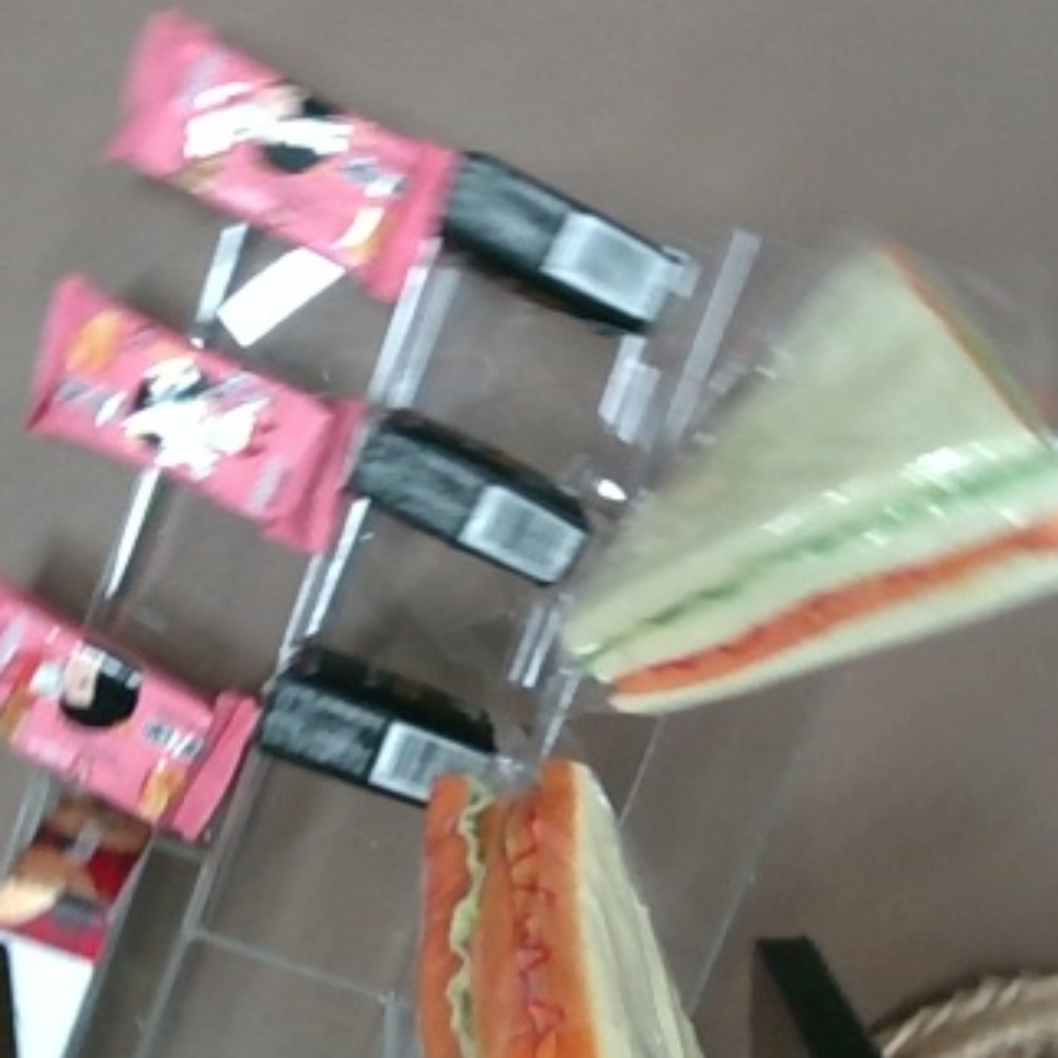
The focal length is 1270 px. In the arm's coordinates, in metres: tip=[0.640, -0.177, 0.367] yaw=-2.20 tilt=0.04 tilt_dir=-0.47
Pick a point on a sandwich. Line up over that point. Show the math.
Sandwich: pixel (878, 497)
Going straight down, the gripper lands at: (461, 563)
Offset right in the image ≈ 0.103 m
Offset up in the image ≈ 0.043 m
Image right, in the arm's axes = (cos(yaw), sin(yaw)) = (cos(-2.20), sin(-2.20)) = (-0.589, -0.808)
Image up, in the arm's axes = (-sin(yaw), cos(yaw)) = (0.808, -0.589)
Move = offset right × image right + offset up × image up = 0.103 × (-0.589, -0.808) + 0.043 × (0.808, -0.589) = (-0.026, -0.109) m
Goal = tip + move = (0.640, -0.177) + (-0.026, -0.109) = (0.614, -0.286) m
Distance to move = √((-0.026)² + (-0.109)²) = 0.112 m
Lined up to begin with (within 0.02 m)? 0.112 ≥ 0.02, so no
